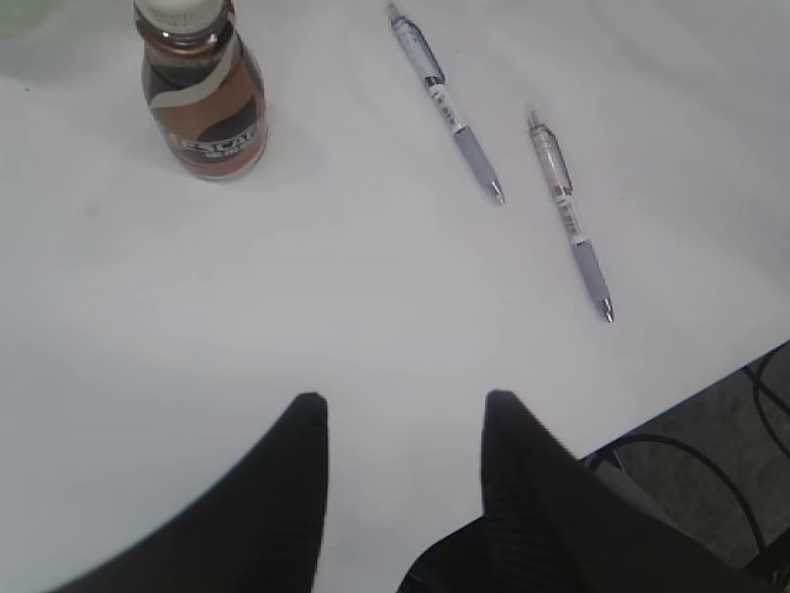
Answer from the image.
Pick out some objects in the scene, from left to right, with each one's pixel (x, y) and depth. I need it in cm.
- brown glass bottle: [204, 90]; 27.1 cm
- gray pen: [410, 37]; 40.1 cm
- gray pen: [544, 142]; 40.8 cm

